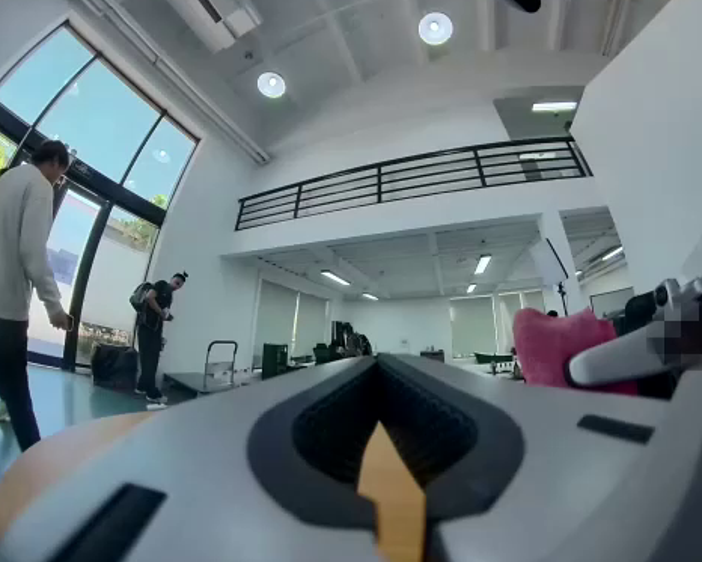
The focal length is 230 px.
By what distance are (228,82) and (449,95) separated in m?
3.687

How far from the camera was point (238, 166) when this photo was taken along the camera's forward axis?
3.716 m

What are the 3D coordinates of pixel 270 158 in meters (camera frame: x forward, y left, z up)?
(3.953, 1.626, 2.309)

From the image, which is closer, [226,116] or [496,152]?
[496,152]

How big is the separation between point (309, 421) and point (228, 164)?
15.078ft

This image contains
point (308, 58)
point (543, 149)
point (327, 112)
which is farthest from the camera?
point (327, 112)

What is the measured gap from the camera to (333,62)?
8.554 ft

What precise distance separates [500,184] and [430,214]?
3.275ft

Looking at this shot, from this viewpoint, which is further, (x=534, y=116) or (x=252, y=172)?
(x=252, y=172)

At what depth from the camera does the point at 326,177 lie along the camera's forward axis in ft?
10.795

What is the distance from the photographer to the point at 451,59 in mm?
2473

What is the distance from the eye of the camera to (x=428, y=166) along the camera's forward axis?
2.725 metres

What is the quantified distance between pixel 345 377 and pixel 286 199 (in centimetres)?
386.7

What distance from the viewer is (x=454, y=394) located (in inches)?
2.77

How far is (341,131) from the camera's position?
332.3 centimetres

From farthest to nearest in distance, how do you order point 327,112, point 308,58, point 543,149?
point 327,112
point 308,58
point 543,149

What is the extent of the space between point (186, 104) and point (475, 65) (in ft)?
15.524

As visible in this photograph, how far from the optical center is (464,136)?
2540mm

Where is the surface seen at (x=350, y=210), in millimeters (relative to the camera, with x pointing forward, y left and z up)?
(2984, 21, 955)

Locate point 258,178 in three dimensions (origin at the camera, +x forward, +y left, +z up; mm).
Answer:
(3913, 1792, 1870)

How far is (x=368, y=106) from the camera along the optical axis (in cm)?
300.5

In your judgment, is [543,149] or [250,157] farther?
[250,157]

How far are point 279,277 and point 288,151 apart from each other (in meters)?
2.508
